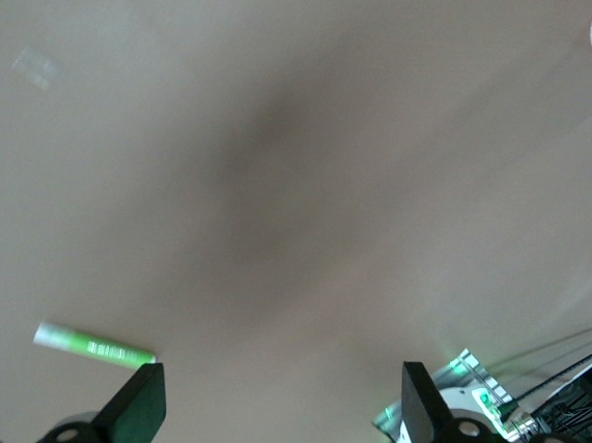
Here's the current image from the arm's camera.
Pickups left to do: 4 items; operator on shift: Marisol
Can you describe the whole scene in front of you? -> I'm looking at a mostly bare, grey-beige surface with my two dark gripper fingers at the bottom edge. A green and white stick-shaped object lies near the left finger, and a clear and white item with green glints sits by the right one, next to some dark cables. There is also a small pale, see-through patch near the top left.
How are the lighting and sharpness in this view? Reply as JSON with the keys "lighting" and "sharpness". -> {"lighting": "dim and uneven, with soft shadows on the surface", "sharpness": "somewhat soft, with the printing on the green object hard to read"}
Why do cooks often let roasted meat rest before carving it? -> Resting helps the meat hold on to its juices, so less runs out when it's cut.
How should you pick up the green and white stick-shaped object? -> Line the fingers up across its narrow width and close gently near the middle so it doesn't roll away.
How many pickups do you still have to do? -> 4 items
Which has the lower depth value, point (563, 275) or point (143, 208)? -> point (143, 208)
